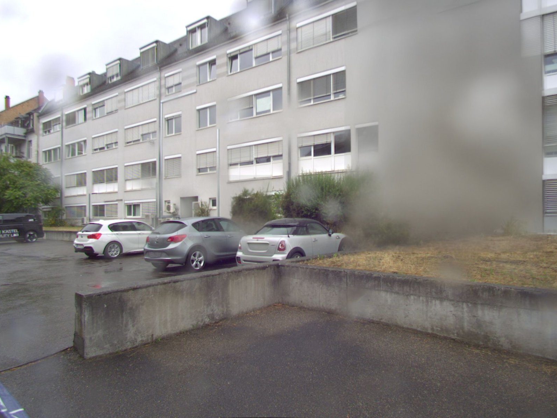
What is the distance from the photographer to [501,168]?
14325 mm

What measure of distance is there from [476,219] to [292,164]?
9.32m

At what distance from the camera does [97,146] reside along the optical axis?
3116cm

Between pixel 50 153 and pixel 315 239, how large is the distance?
37925 mm

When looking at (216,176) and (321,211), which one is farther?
(216,176)

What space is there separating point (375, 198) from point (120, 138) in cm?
2234

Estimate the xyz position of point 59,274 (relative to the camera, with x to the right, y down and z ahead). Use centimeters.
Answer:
(-614, 177, 946)

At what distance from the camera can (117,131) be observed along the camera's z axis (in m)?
29.3

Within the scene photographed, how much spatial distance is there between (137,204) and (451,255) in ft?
84.0

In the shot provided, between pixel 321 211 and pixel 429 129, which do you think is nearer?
pixel 321 211

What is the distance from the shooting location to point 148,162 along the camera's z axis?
88.5ft

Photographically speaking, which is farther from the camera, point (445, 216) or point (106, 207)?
point (106, 207)

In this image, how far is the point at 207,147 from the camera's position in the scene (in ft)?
76.4

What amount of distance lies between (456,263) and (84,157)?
34439 mm

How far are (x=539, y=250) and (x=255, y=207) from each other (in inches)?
601

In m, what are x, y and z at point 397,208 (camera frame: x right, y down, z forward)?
(5.53, -0.02, 16.51)

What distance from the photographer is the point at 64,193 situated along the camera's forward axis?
34392 millimetres

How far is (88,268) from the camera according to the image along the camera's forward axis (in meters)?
12.2

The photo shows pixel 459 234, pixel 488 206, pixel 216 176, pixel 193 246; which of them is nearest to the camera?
pixel 193 246

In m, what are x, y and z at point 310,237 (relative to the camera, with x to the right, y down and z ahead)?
(0.78, 0.67, 8.57)

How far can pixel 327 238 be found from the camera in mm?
9119

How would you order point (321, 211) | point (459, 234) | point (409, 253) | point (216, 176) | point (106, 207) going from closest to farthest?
1. point (409, 253)
2. point (459, 234)
3. point (321, 211)
4. point (216, 176)
5. point (106, 207)

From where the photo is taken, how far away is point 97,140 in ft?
102
